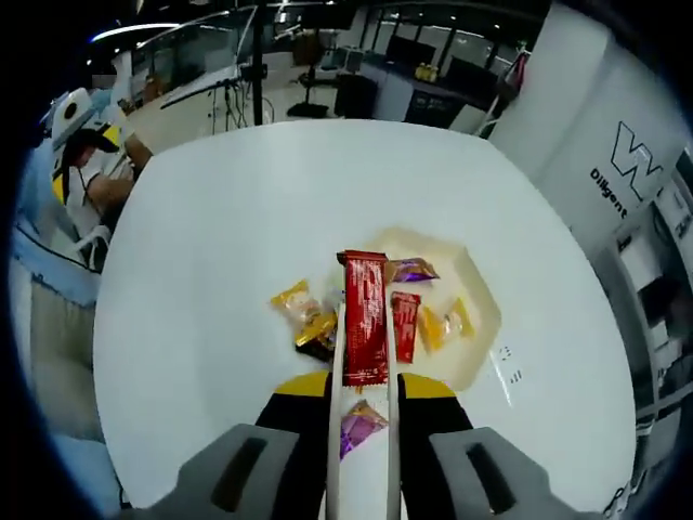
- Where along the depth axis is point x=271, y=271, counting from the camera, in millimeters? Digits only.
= 266
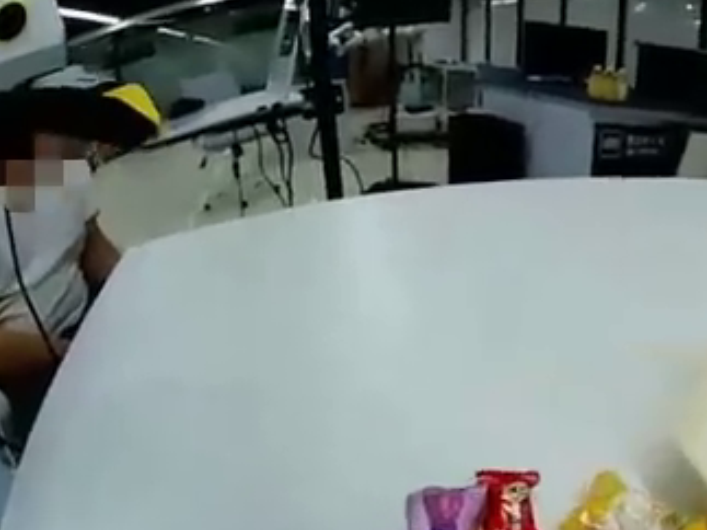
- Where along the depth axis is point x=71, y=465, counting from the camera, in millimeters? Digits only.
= 244
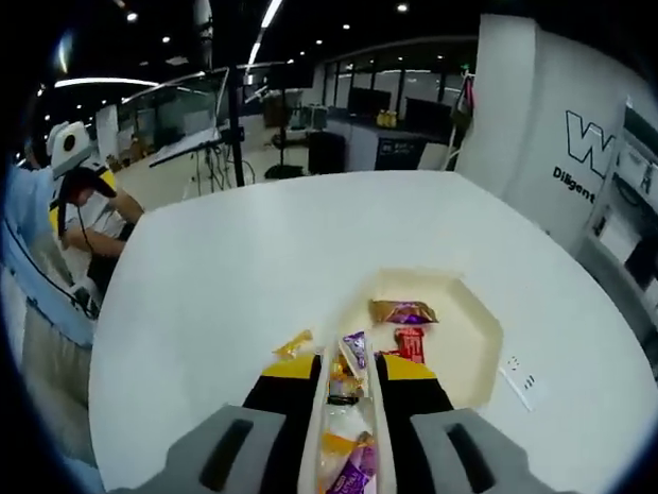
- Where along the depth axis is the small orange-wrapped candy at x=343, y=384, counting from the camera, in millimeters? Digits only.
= 189
